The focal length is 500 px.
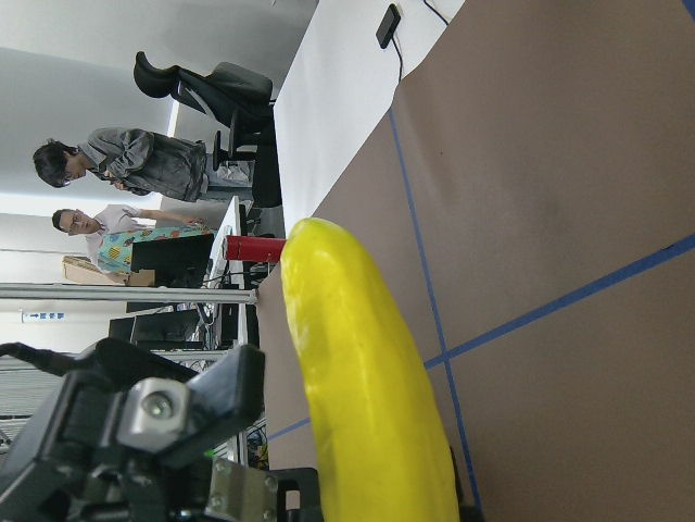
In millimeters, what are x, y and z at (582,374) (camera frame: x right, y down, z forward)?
(212, 104, 452)

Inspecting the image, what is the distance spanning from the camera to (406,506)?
14.0 cm

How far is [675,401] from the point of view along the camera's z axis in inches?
14.85

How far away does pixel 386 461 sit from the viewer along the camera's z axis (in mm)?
144

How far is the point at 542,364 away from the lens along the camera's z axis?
19.41 inches

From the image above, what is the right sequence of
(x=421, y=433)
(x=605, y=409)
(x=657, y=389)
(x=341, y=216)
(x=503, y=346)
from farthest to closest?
(x=341, y=216), (x=503, y=346), (x=605, y=409), (x=657, y=389), (x=421, y=433)

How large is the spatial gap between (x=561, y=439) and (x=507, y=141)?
0.310 metres

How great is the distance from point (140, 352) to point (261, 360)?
0.151 m

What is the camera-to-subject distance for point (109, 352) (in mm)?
248

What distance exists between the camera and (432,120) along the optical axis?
0.679m

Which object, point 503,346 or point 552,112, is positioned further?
point 503,346

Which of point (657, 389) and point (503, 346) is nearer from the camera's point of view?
point (657, 389)

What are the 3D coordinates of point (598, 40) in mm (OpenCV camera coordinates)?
(227, -197, 452)

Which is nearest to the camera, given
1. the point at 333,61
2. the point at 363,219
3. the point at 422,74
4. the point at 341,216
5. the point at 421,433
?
the point at 421,433

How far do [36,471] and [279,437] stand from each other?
1.095 meters

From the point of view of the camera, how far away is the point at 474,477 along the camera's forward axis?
1.884 feet

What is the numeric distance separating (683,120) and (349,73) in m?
0.897

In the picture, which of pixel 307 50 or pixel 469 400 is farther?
pixel 307 50

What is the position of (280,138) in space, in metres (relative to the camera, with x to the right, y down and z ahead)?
(-0.217, -0.390, 1.620)

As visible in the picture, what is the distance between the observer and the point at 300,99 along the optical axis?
1.478m

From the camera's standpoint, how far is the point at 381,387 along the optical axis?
149 millimetres

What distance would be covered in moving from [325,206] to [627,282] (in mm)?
662

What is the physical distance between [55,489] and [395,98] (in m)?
0.709
